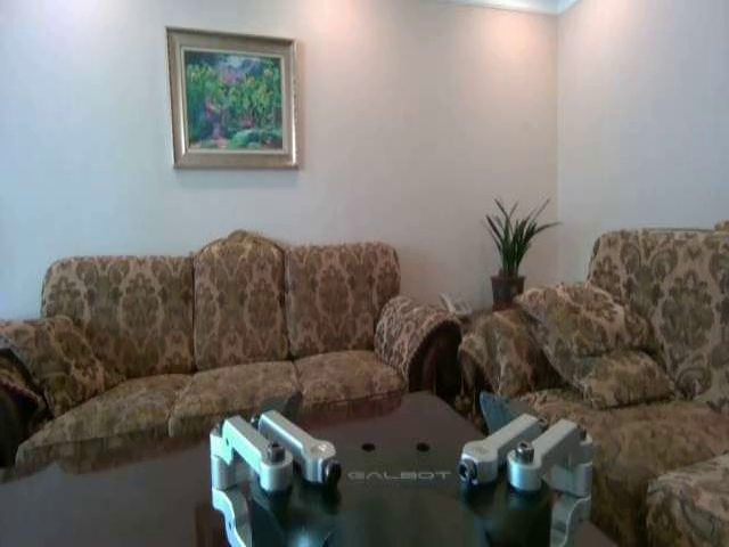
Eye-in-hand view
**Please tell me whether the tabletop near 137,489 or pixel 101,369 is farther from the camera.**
pixel 101,369

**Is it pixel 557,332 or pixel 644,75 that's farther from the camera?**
pixel 644,75

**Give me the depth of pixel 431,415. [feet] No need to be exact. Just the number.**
4

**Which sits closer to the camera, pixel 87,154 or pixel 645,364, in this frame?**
pixel 645,364

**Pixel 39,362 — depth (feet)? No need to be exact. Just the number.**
5

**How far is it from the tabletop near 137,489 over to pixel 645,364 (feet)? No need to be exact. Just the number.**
6

